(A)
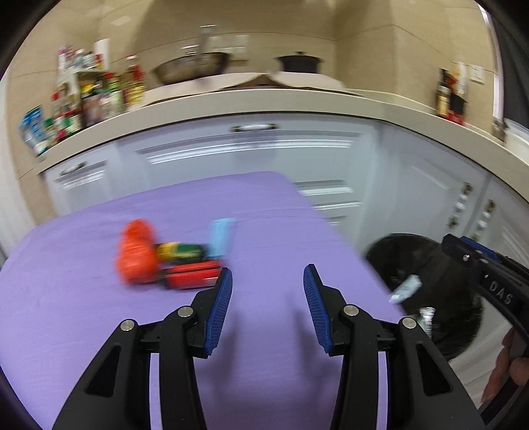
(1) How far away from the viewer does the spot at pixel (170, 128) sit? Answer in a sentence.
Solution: I'd say 436 mm.
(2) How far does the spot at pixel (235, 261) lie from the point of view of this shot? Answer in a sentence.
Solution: Its depth is about 207 mm.
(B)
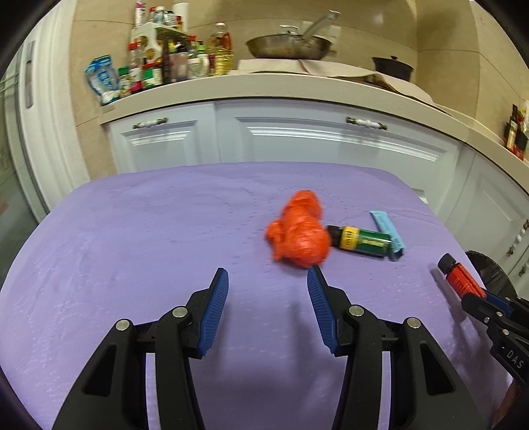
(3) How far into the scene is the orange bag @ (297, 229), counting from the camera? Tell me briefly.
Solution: Estimated at 170 mm.
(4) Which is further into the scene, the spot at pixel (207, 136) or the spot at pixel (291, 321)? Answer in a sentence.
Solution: The spot at pixel (207, 136) is further.
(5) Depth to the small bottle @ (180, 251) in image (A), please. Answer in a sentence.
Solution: I'd say 192 mm.
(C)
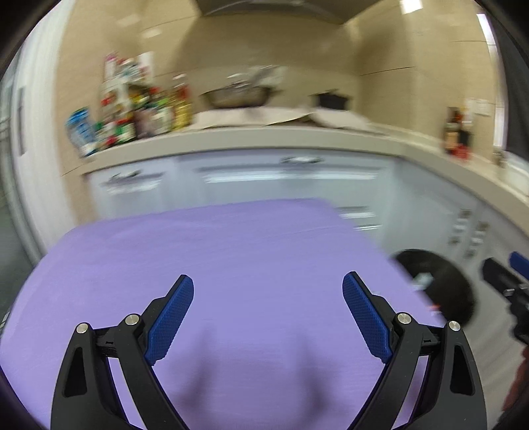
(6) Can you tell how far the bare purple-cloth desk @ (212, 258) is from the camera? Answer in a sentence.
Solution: It's 321 mm away.
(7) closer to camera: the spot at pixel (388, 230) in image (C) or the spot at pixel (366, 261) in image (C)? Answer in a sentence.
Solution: That would be the spot at pixel (366, 261) in image (C).
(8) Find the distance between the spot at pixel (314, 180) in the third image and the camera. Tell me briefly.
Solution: Somewhere near 665 mm.
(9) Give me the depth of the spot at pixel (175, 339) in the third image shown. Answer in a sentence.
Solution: I'd say 188 mm.
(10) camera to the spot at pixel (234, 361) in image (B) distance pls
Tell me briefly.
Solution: Depth: 115 mm.
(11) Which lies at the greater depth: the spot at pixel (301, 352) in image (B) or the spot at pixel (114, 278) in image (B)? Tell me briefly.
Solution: The spot at pixel (114, 278) in image (B).
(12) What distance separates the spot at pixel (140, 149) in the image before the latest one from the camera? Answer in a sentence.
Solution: The spot at pixel (140, 149) in the image before the latest one sits about 512 mm away.
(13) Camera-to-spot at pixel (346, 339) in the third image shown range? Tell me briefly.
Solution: Looks like 192 mm.
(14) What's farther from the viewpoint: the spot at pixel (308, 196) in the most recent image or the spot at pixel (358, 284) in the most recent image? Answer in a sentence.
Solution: The spot at pixel (308, 196) in the most recent image is the more distant one.
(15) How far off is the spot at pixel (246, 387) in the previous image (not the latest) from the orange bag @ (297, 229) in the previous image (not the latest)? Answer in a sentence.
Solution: I get 130 mm.
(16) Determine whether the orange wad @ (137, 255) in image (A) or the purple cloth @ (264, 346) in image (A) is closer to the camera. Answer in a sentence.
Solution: The purple cloth is the nearer one.
